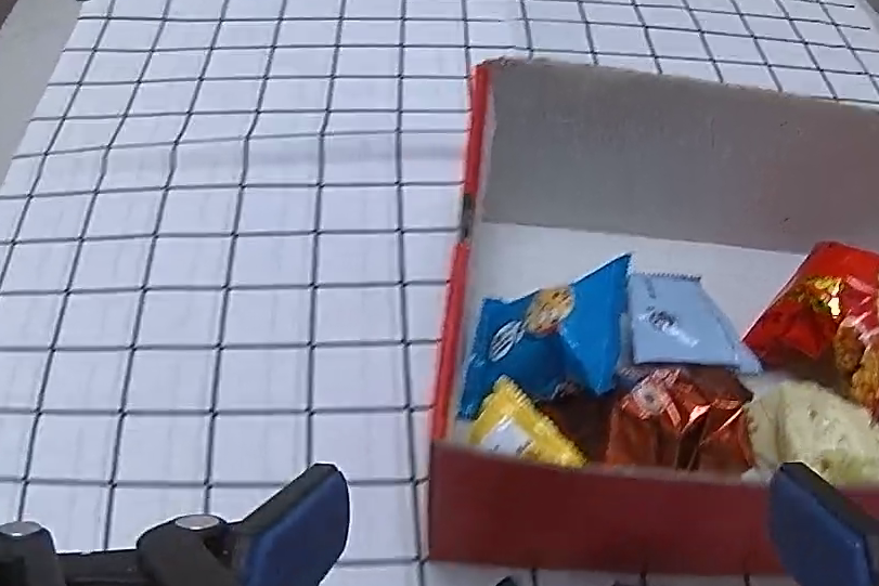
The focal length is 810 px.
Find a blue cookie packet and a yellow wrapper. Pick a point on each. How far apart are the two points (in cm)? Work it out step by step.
Blue cookie packet: pixel (558, 336), depth ~ 35.3 cm
Yellow wrapper: pixel (511, 419), depth ~ 32.8 cm
Gap across the image ~ 3.8 cm
Depth gap = 35.3 - 32.8 = 2.5 cm
Total distance = sqrt(gap across the image**2 + depth gap**2) = sqrt(3.8**2 + 2.5**2) = 4.5 cm
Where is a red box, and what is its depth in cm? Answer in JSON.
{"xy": [721, 184], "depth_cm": 44.2}
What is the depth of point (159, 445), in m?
0.342
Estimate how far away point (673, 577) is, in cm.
34.1
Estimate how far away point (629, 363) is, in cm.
37.0
